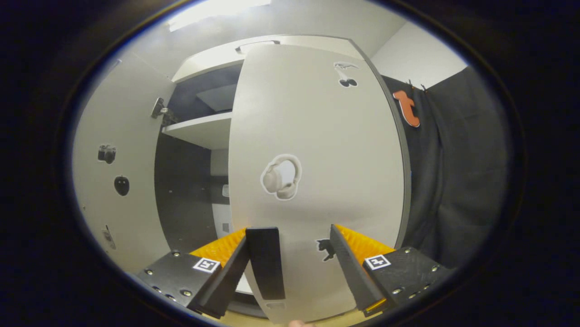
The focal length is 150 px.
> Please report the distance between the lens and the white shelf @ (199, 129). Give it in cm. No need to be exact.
Roughly 29 centimeters.
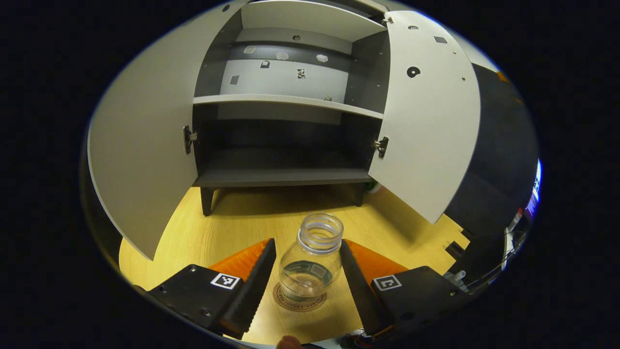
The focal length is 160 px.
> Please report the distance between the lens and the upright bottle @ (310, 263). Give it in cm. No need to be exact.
Roughly 11 centimeters.
